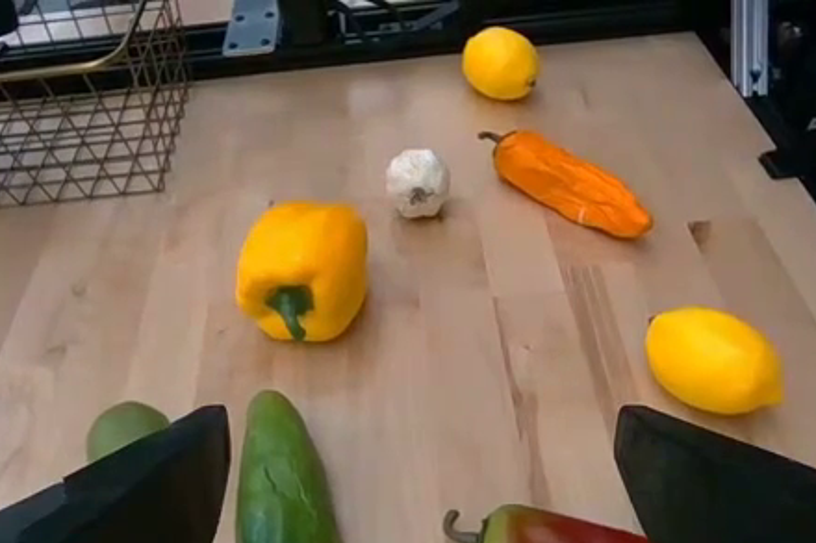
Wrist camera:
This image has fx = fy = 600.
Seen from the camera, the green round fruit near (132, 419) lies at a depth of 12.1 inches.
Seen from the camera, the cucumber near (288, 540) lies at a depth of 10.4 inches.
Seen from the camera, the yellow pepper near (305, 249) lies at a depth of 13.0 inches.
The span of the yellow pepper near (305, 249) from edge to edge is 3.0 inches.
